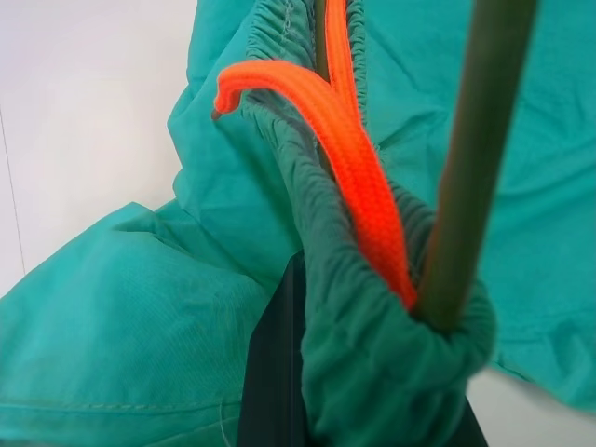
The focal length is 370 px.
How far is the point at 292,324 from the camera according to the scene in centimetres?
6.5

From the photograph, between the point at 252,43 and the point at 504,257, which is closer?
the point at 252,43

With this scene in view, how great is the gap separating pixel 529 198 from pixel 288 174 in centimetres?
15.5

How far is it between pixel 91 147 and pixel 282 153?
19.3cm

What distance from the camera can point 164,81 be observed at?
0.212 meters

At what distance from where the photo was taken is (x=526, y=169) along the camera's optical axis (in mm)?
175

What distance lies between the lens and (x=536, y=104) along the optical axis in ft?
0.589

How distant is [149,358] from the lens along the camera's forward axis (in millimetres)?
100

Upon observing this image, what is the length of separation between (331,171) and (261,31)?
4.7 cm

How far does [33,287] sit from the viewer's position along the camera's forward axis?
131 mm

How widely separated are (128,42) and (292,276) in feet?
0.750

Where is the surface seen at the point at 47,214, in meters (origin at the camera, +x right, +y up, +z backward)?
(-0.149, 0.007, -0.216)

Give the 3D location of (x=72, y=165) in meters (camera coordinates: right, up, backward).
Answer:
(-0.135, 0.037, -0.219)

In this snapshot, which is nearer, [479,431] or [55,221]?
[479,431]

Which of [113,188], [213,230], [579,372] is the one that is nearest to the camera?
[213,230]

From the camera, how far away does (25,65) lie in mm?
252

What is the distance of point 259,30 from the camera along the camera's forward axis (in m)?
0.087

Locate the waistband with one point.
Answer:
(372, 353)
